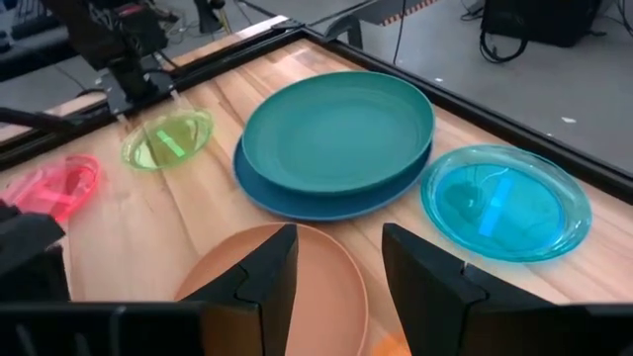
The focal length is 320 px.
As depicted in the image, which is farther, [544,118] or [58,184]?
[544,118]

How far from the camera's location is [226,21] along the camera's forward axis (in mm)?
1375

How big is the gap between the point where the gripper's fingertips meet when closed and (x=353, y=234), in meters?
0.245

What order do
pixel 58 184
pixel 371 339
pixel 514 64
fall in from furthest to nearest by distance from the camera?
pixel 514 64
pixel 58 184
pixel 371 339

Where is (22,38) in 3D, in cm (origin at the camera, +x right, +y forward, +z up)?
(-79.6, 87.3, 38.9)

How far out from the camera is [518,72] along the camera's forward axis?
1851mm

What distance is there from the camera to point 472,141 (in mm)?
413

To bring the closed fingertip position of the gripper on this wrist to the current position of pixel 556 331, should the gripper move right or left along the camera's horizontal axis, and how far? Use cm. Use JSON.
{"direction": "right", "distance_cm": 2.1}

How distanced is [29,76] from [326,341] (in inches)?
46.15

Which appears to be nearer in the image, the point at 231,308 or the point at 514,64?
the point at 231,308

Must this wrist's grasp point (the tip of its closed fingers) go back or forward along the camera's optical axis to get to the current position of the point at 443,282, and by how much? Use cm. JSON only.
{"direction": "back", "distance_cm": 4.1}

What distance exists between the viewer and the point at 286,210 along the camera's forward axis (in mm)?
371

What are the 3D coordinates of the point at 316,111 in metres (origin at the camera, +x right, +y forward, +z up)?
(0.004, 0.492, 0.106)

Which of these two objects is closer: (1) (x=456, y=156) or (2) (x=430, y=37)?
(1) (x=456, y=156)

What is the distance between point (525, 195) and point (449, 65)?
6.401ft

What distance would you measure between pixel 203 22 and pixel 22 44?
2.644m

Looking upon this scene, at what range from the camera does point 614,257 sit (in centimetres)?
29.0

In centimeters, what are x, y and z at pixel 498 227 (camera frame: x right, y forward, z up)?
(18.7, 32.3, -4.8)

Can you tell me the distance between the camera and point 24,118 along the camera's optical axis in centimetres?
53.8

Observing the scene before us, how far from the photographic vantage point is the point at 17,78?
0.922 meters

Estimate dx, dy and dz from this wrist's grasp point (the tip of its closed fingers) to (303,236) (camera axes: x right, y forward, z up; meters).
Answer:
(-0.022, 0.241, -0.043)

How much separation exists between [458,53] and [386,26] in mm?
729

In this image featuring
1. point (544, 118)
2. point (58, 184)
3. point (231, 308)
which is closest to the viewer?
point (231, 308)

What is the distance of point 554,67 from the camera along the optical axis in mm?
1820

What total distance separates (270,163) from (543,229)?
311 millimetres

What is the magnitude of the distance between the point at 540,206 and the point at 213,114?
49.4 centimetres

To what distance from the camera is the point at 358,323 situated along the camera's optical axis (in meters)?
0.285
